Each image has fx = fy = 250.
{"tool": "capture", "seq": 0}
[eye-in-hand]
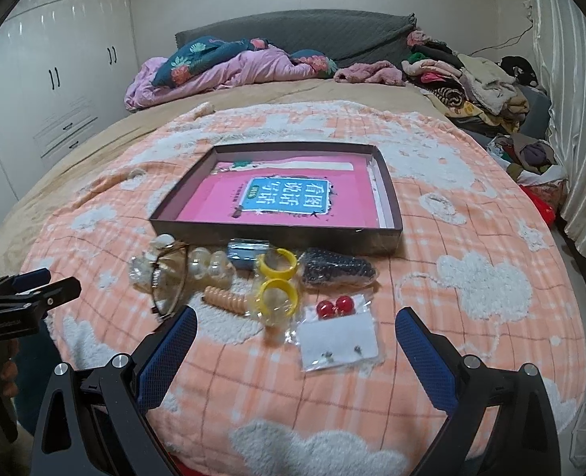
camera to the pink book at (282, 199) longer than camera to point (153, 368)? Yes
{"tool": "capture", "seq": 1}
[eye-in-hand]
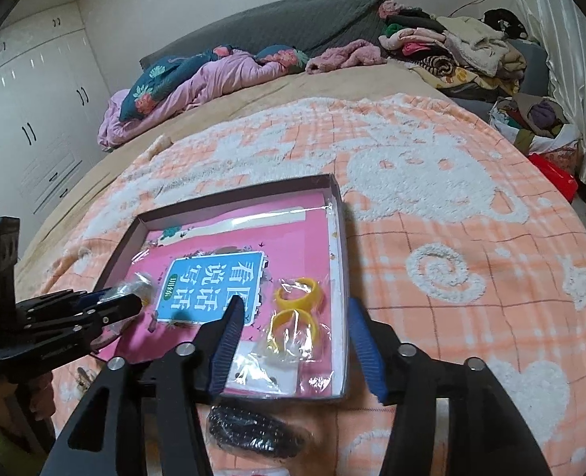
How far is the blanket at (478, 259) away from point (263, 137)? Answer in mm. 474 mm
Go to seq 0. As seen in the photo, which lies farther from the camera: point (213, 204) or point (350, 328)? Point (213, 204)
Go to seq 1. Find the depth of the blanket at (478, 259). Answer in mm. 182 mm
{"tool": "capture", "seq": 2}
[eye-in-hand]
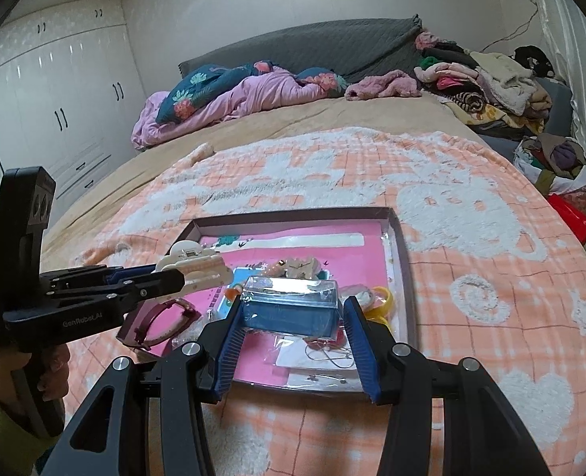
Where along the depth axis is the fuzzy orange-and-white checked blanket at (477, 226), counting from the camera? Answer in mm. 279 mm
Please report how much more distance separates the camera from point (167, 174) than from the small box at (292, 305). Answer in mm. 623 mm
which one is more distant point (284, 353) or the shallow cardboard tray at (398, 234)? The shallow cardboard tray at (398, 234)
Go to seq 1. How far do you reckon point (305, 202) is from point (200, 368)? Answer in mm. 241 mm
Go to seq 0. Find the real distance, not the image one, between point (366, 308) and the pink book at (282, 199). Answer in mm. 193 mm
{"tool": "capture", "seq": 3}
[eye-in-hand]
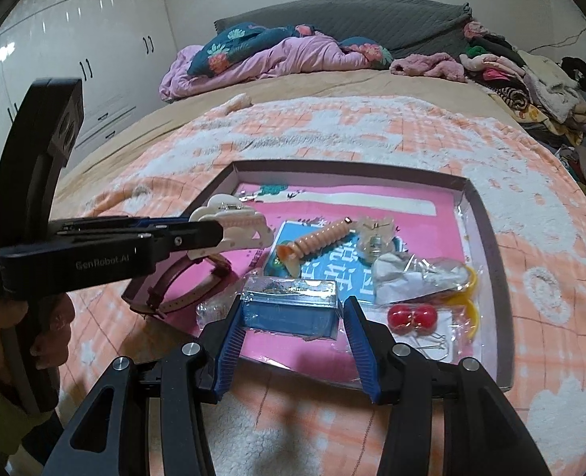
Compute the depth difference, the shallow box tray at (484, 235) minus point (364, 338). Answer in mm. 91 mm
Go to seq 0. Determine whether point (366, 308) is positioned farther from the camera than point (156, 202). No
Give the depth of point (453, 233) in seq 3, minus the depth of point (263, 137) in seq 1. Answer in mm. -295 mm
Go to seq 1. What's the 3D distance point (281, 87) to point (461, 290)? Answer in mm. 1070 mm
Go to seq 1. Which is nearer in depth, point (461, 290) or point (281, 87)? Point (461, 290)
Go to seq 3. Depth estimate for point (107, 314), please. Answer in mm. 206 mm
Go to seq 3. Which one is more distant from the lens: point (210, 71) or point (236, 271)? Point (210, 71)
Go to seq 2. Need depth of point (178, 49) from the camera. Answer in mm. 1770 mm
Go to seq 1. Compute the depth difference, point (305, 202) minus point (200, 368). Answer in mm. 221 mm
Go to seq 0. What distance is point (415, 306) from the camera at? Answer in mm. 211 mm
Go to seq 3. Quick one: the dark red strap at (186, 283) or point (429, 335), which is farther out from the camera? The dark red strap at (186, 283)
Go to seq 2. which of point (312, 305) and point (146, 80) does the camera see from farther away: Point (146, 80)
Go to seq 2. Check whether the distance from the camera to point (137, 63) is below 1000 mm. No
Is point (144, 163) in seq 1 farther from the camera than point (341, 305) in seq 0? Yes
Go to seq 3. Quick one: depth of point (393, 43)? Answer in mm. 1240 mm
